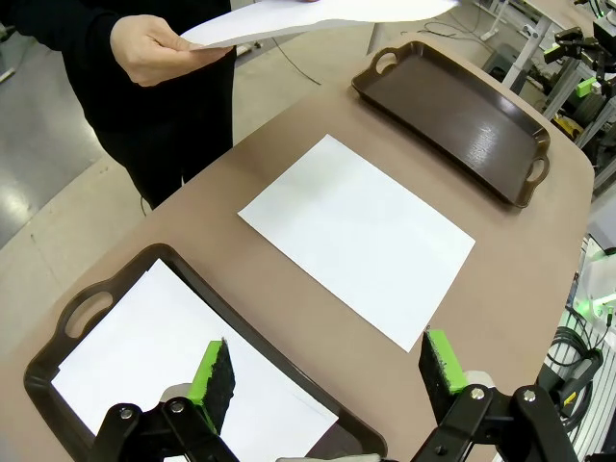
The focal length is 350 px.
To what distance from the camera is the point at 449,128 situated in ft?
1.986

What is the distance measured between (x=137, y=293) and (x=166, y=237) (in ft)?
0.291

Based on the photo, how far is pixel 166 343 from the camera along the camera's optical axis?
1.275 feet

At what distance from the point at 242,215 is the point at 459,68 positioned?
0.586 metres

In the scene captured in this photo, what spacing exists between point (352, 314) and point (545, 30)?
75.95 inches

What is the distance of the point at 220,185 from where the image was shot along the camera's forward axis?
0.495m

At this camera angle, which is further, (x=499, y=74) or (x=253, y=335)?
(x=499, y=74)

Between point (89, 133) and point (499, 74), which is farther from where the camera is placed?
point (499, 74)

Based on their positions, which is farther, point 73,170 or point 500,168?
point 73,170

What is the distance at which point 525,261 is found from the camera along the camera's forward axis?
1.676 feet

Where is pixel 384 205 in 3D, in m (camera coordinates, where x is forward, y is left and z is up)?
(0.515, -0.110, 0.061)

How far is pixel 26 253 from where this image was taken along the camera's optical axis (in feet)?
4.360

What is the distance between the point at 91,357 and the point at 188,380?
5.28 inches

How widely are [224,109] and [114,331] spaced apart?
21.57 inches

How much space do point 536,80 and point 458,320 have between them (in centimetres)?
279.5

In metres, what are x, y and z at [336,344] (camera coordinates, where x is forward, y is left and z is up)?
(0.421, -0.031, -0.123)

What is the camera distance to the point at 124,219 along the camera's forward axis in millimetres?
1459

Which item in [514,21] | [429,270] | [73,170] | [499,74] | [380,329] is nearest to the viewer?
[380,329]

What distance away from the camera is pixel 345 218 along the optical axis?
0.496 meters

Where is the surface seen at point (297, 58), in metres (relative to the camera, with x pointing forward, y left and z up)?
(1.982, 0.086, 1.187)

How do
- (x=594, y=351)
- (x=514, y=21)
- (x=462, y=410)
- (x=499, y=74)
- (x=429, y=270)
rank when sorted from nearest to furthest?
(x=462, y=410), (x=429, y=270), (x=594, y=351), (x=499, y=74), (x=514, y=21)

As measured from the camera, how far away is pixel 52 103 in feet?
5.467

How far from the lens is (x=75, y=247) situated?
54.28 inches
